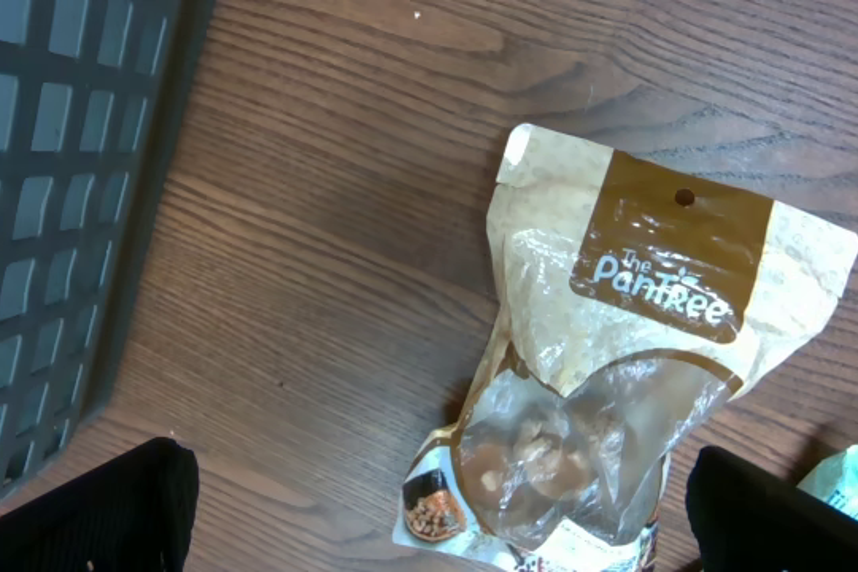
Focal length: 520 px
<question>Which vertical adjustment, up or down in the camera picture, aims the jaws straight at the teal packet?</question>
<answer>Looks like down.</answer>
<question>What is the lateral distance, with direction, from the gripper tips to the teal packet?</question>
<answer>17.9 centimeters right or so.</answer>
